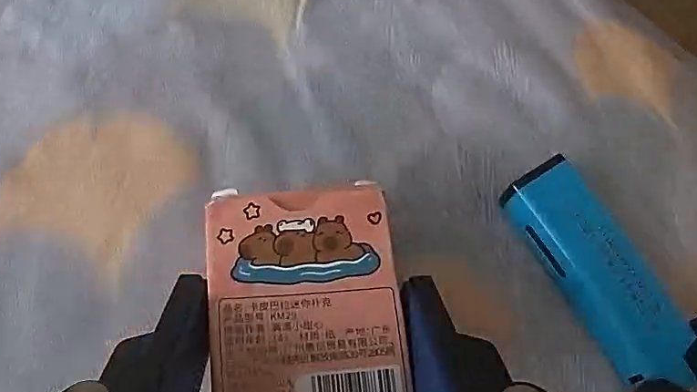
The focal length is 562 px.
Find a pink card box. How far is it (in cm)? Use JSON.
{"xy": [312, 322], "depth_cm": 9.9}
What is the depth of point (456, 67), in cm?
17.6
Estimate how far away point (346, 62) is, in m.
0.172
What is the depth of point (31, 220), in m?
0.133
